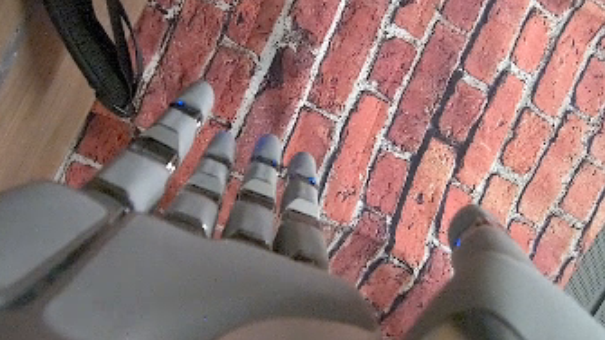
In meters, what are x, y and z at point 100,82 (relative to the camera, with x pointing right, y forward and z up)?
(-0.161, 0.317, 0.065)

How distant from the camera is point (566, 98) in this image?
2.170 feet

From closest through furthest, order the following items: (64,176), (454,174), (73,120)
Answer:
(73,120) < (64,176) < (454,174)

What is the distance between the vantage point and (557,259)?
720 mm

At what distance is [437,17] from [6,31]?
0.54 meters

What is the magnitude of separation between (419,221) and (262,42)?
0.35m

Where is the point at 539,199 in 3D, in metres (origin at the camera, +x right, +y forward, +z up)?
(0.403, 0.690, -0.046)

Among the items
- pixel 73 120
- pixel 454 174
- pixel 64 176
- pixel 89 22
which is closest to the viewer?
pixel 89 22

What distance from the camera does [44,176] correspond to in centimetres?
50.9

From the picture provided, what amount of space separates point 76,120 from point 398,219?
1.543 feet

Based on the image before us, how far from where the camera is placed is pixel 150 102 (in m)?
0.53

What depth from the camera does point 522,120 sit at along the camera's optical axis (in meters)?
0.66

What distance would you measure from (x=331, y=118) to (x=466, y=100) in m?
0.23

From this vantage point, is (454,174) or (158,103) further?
(454,174)

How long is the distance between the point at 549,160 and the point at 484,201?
0.430 feet

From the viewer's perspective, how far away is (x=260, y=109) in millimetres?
553

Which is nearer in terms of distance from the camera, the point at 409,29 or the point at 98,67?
the point at 98,67

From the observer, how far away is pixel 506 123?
652 millimetres

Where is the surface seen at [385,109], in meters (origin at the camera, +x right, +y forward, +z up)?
(0.126, 0.604, 0.086)

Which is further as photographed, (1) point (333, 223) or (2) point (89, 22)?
(1) point (333, 223)

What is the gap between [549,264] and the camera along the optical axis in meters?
0.72

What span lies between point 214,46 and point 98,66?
0.824ft

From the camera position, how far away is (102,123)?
578 millimetres
